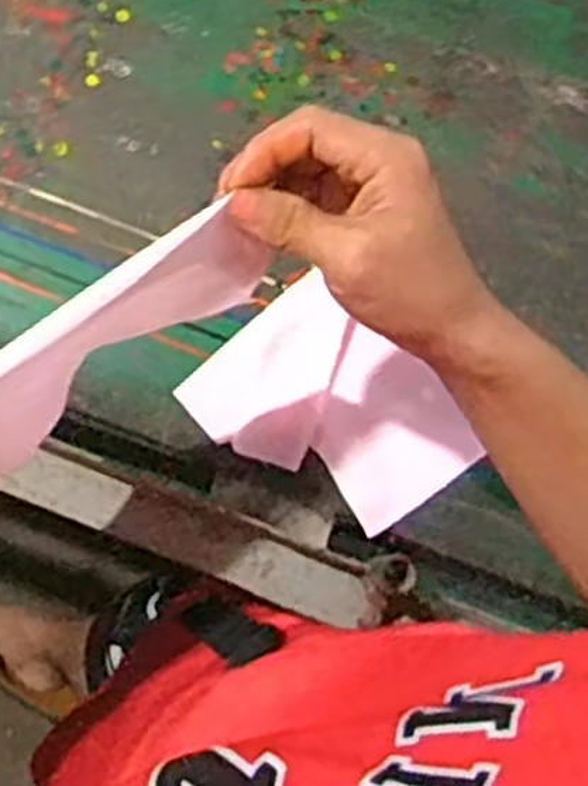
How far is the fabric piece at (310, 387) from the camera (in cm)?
61.3
